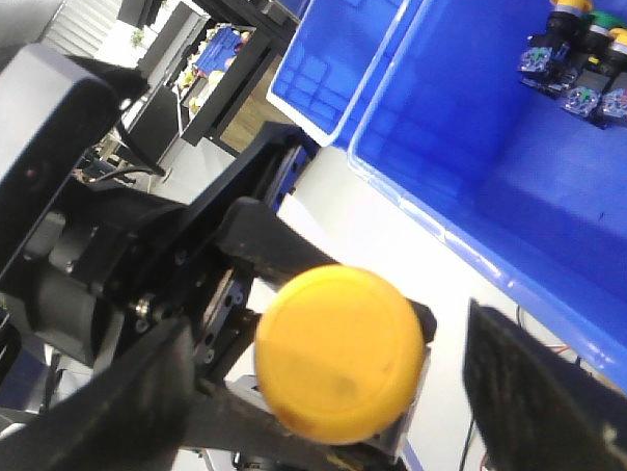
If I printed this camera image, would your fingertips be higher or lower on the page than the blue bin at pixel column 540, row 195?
lower
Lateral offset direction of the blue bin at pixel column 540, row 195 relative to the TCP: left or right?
right
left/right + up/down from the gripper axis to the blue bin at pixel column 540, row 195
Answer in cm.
20.7 centimeters right and 9.1 centimeters down
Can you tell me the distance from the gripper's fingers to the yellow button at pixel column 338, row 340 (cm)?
0.7 centimeters
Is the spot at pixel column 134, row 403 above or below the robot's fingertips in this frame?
below
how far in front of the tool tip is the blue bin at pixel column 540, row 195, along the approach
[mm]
372 millimeters
